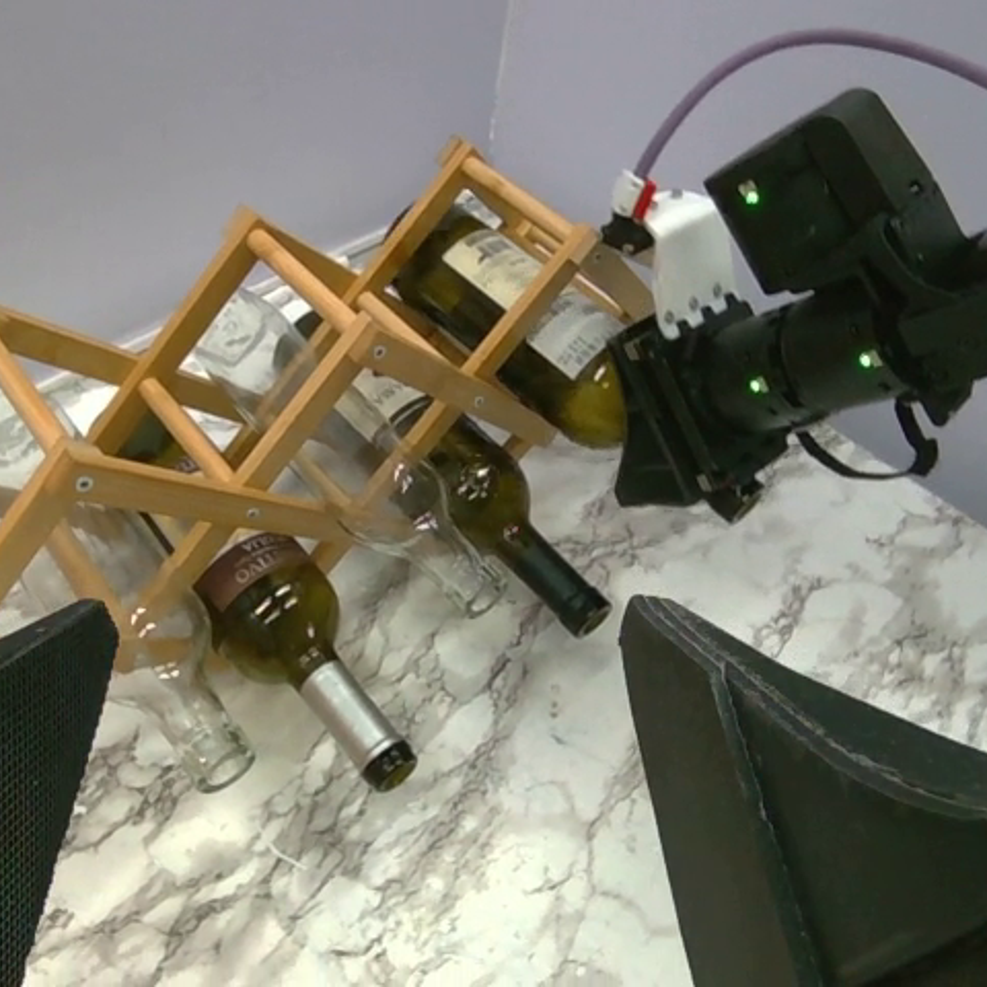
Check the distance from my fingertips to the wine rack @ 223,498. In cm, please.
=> roughly 29.3 cm
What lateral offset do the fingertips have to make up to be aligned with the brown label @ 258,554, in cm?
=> left 7.3 cm
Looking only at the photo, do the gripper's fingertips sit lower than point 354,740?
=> no
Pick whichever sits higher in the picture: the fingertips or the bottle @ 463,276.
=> the bottle @ 463,276
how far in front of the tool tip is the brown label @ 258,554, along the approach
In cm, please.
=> roughly 21.1 cm
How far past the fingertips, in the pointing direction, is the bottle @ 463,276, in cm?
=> roughly 37.8 cm
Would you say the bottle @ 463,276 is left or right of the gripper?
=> right
